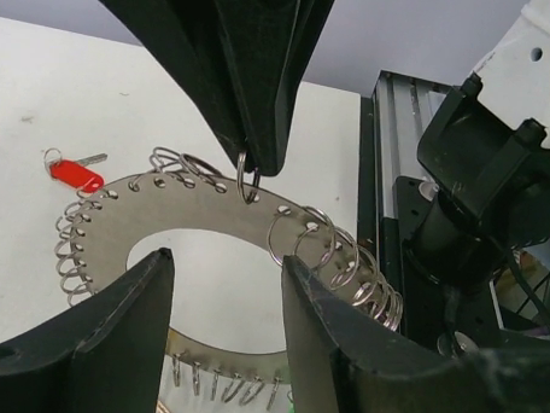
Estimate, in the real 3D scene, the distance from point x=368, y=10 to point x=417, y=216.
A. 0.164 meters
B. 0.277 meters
B
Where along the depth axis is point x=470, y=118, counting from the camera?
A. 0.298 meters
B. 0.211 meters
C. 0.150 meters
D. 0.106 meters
A
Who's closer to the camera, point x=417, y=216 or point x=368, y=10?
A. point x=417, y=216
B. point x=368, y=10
A
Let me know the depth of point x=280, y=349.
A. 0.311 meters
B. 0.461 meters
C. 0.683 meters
A
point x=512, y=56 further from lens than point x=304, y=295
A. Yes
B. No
A
